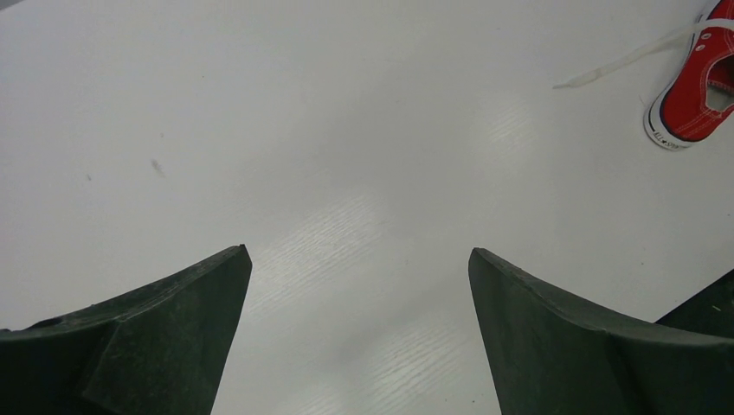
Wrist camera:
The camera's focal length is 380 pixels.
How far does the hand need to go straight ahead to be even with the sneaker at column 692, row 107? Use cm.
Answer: 25.6 cm
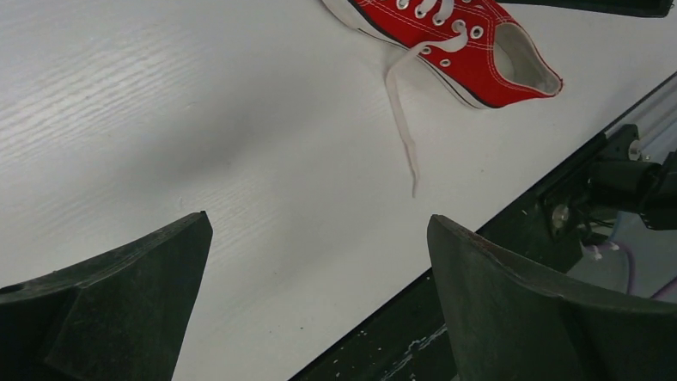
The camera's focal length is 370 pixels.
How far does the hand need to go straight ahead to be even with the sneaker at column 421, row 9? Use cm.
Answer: 19.8 cm
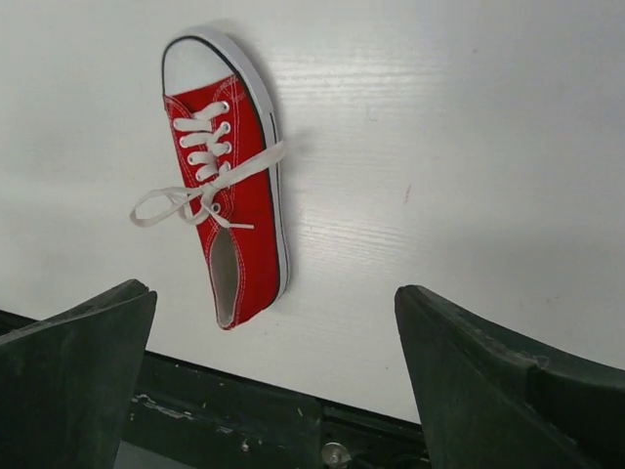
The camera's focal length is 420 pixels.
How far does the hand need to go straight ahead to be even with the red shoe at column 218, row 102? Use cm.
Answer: 22.0 cm
